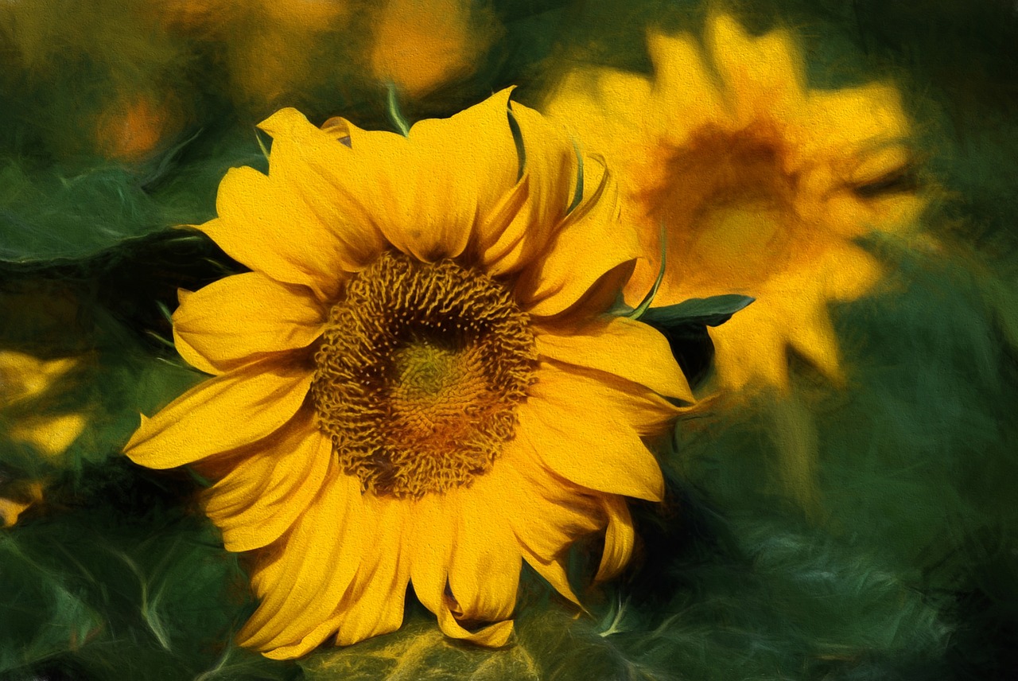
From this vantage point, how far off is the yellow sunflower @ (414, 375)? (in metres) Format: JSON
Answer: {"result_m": 0.528}
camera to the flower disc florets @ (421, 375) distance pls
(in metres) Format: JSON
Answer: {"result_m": 0.529}
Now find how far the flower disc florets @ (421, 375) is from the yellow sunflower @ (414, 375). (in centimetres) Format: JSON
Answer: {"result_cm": 0.2}
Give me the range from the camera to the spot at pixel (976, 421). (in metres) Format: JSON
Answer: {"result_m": 0.536}
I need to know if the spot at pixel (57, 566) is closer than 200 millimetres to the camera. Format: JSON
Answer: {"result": false}
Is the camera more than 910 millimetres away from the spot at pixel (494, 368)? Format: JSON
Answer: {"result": false}
